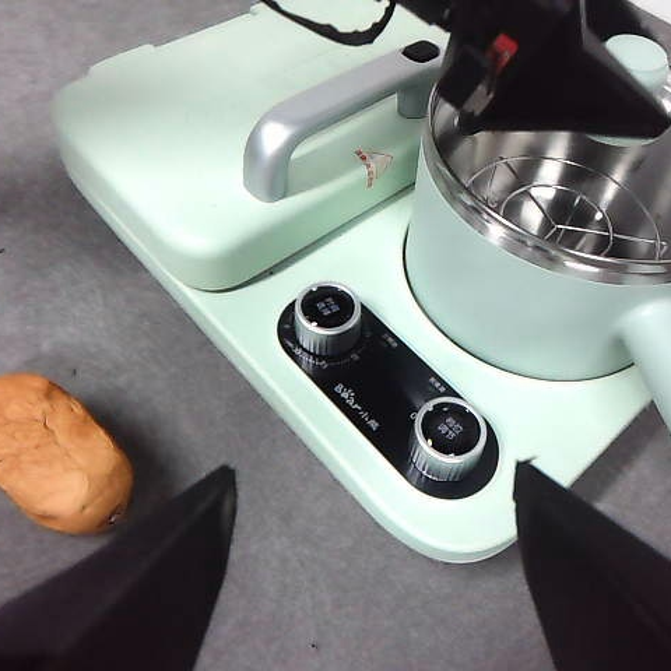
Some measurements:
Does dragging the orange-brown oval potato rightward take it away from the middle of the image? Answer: no
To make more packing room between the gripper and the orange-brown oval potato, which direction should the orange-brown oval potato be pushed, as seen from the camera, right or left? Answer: left
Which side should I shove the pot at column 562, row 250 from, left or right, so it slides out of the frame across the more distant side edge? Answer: right
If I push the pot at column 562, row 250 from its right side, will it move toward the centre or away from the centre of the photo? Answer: toward the centre
